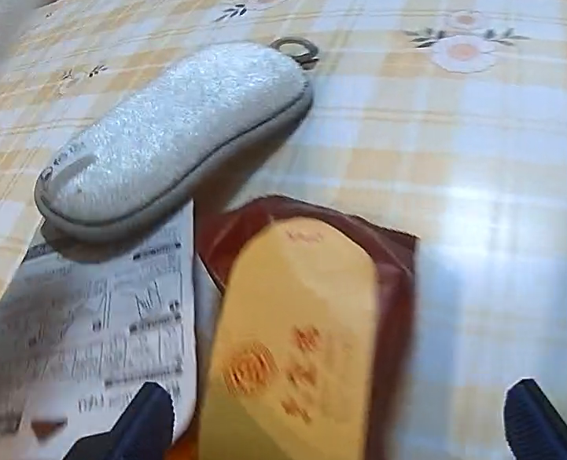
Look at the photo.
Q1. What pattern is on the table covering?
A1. Checks with flowers

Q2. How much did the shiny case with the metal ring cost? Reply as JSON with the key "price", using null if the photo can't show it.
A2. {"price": null}

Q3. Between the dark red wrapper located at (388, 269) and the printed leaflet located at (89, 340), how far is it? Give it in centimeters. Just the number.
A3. 11.3

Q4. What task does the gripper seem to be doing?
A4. Reaching for a packaged item

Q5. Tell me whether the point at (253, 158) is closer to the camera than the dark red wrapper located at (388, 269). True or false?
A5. False.

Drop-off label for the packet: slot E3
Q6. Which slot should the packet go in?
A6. The packet should go in slot E3.

